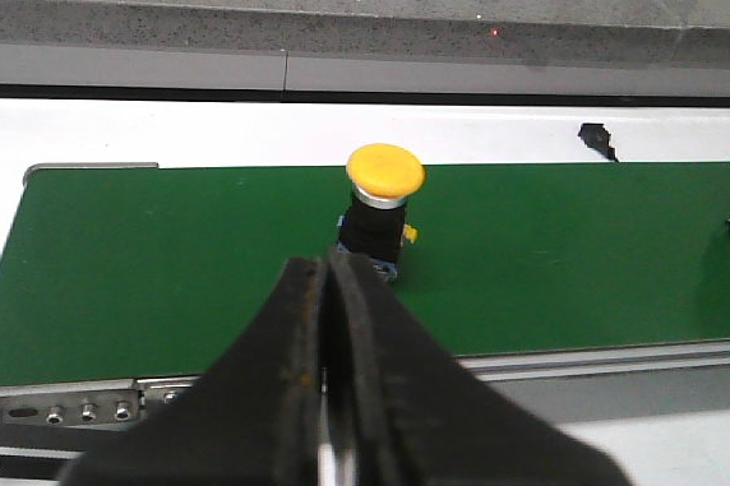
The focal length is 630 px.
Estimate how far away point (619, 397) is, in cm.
38.3
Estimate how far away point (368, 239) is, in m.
0.331
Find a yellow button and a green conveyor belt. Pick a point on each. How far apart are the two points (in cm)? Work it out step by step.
Yellow button: pixel (382, 169), depth ~ 31.1 cm
Green conveyor belt: pixel (135, 271), depth ~ 33.5 cm
Difference in the image plane ~ 14.0 cm
Depth difference = 33.5 - 31.1 = 2.4 cm
Straight-line distance = sqrt(difference in the image plane**2 + depth difference**2) = sqrt(14.0**2 + 2.4**2) = 14.2 cm
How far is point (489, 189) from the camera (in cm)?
42.1
